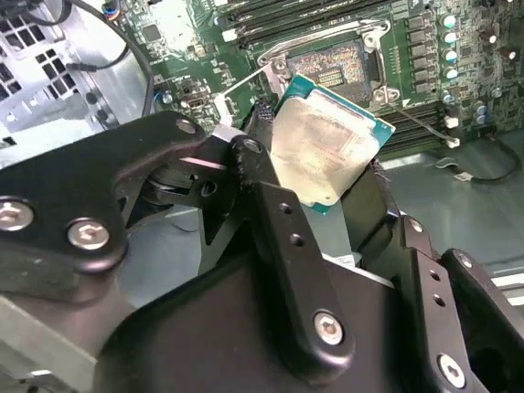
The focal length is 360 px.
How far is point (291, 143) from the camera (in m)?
0.142
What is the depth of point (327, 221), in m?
0.297
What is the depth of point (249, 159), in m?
0.104
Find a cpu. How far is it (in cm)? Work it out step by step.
Location: (320, 150)
Edges: (273, 121), (362, 172)
Apparent size = sqrt((362 - 273)^2 + (172 - 121)^2) = 103 px
True size: about 4.2 cm
Depth = focal length * true size / apparent size = 360 * 4.2 / 103 = 14.7 cm
